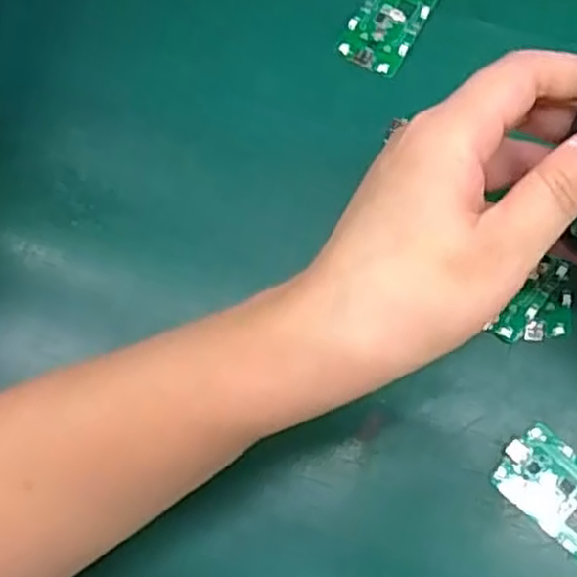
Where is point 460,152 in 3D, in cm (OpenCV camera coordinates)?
(4.8, -3.8, 19.7)

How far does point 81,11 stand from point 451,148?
249mm

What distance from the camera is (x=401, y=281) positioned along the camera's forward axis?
19.3 cm

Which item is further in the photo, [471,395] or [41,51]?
[41,51]

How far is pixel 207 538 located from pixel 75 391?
0.098 m

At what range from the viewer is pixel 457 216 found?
0.193 metres

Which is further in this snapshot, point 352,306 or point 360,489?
point 360,489

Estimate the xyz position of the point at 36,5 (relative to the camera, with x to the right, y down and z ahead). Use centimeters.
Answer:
(-12.5, -14.3, 37.5)

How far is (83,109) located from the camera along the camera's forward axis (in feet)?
1.182

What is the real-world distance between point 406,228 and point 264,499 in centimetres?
14.9

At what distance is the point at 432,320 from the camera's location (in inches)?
7.61

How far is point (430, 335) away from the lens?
0.195 m

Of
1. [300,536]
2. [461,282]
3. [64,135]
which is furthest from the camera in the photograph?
[64,135]

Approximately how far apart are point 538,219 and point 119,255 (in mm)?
202

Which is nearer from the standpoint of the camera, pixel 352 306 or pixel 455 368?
pixel 352 306

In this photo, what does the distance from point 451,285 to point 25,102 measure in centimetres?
25.9

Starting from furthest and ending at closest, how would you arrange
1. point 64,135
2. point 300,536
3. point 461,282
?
1. point 64,135
2. point 300,536
3. point 461,282

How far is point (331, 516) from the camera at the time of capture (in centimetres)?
30.2

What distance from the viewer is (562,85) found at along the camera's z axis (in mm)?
220

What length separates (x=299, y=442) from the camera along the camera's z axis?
0.302 meters

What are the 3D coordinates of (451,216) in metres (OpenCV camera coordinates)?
(0.044, -0.019, 0.193)

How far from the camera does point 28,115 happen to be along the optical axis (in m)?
0.363
